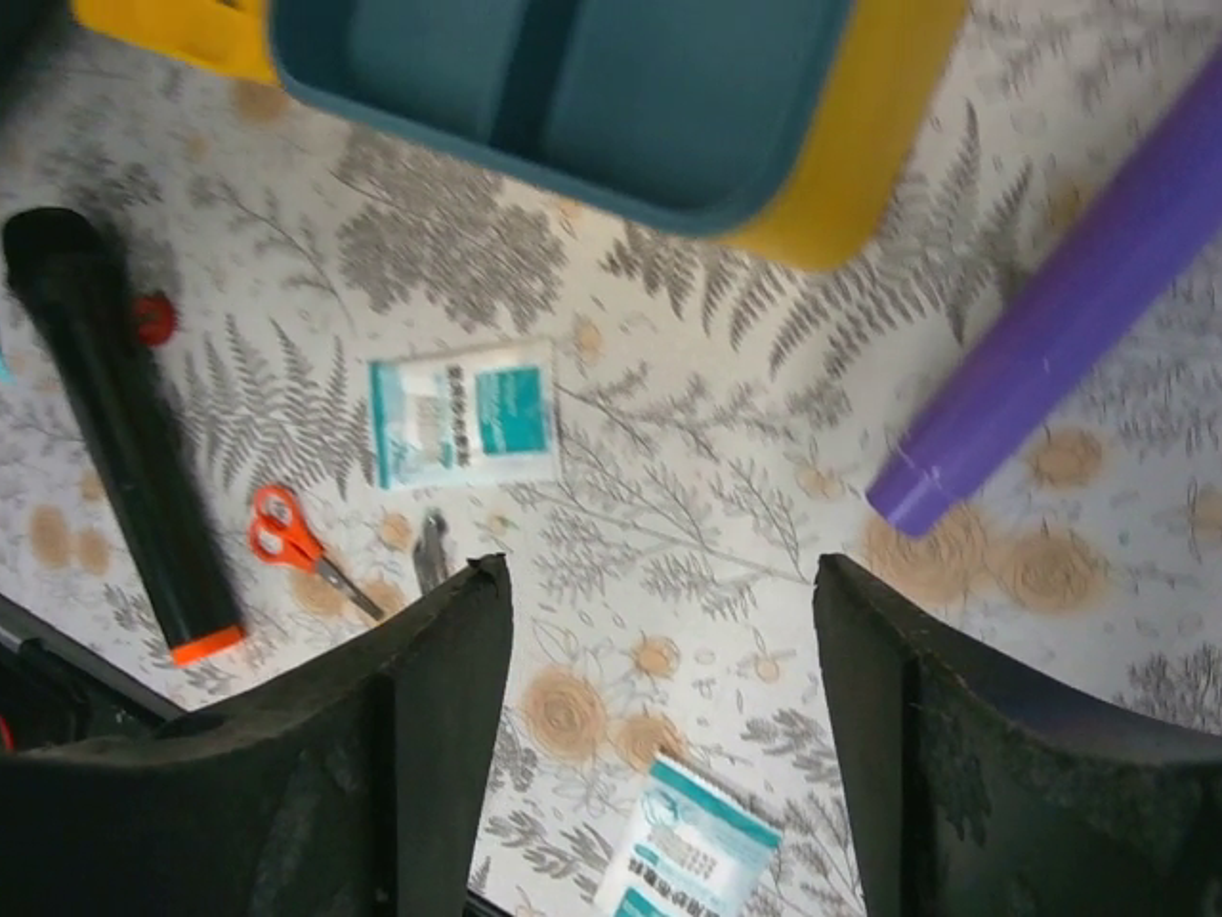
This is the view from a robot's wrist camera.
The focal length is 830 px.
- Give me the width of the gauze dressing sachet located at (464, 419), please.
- Roughly 58 mm.
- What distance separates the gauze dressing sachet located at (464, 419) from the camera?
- 360 mm.
